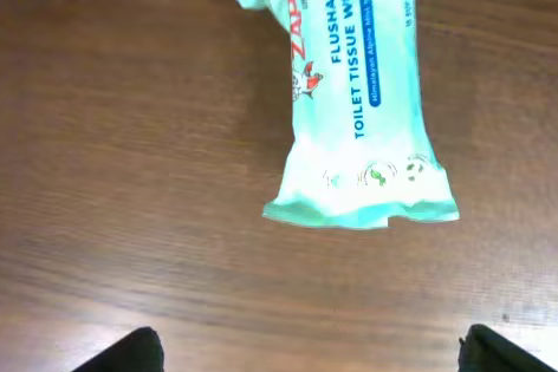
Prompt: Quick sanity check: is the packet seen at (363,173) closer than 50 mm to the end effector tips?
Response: No

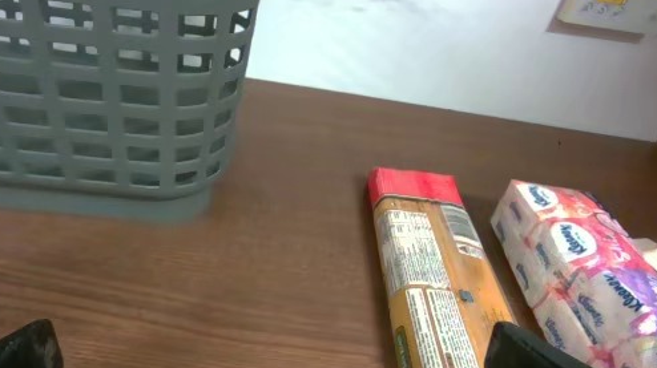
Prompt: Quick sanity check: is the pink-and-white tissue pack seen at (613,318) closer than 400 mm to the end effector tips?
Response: Yes

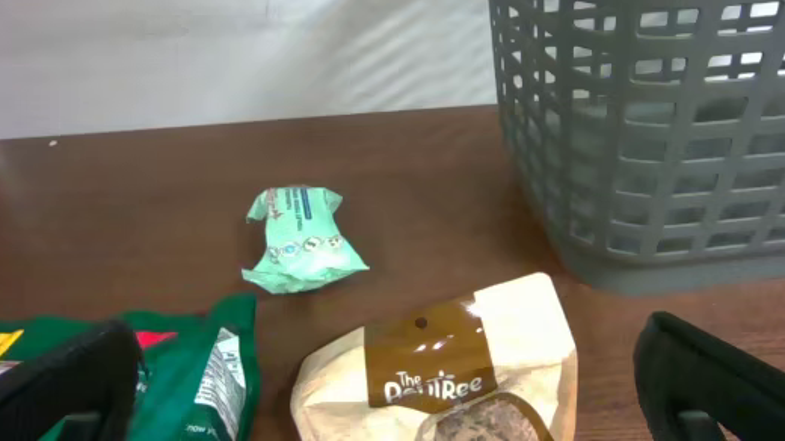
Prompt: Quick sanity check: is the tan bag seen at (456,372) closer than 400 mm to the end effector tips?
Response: Yes

